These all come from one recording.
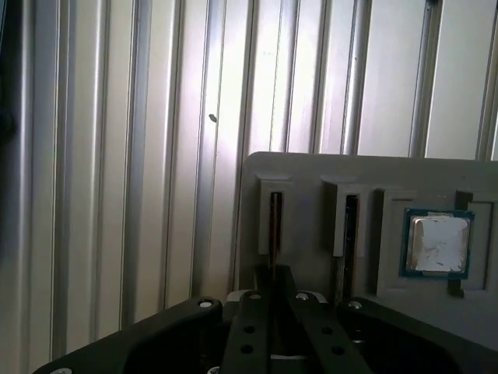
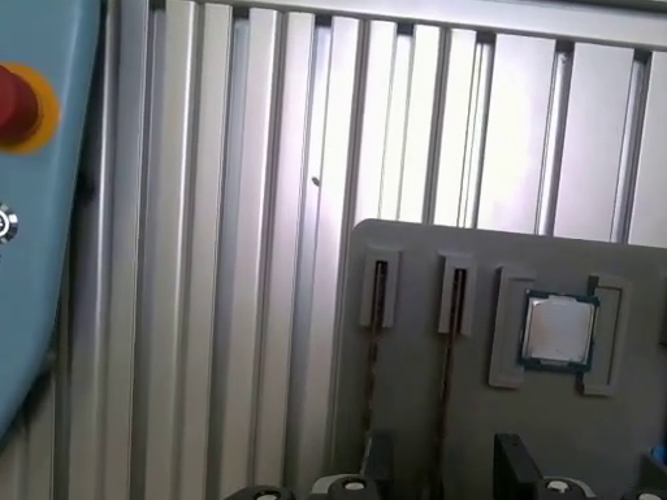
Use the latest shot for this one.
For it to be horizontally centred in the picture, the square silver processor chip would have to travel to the left.
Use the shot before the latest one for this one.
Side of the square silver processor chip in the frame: right.
